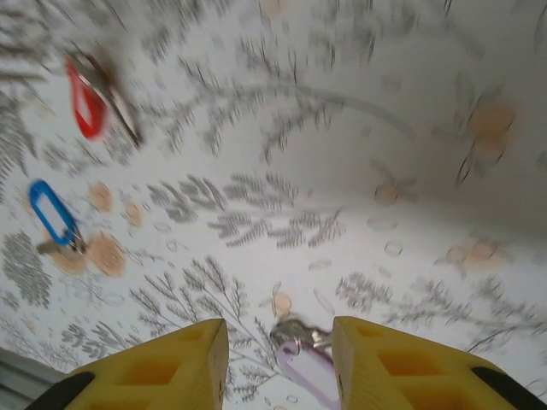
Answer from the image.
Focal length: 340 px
Would swinging the camera left bring the blue-tagged key at pixel (x=48, y=205) closer to the middle of the image?
yes
If the photo were cut vertically halfway between the purple-tagged key at pixel (x=308, y=366) and the red tag at pixel (x=88, y=106), would the red tag at pixel (x=88, y=106) be on the right or left piece?
left
If the purple-tagged key at pixel (x=308, y=366) were nudged slightly to the left from the camera's view, would the purple-tagged key at pixel (x=308, y=366) and the red tag at pixel (x=88, y=106) end up closer together or further apart?
closer together
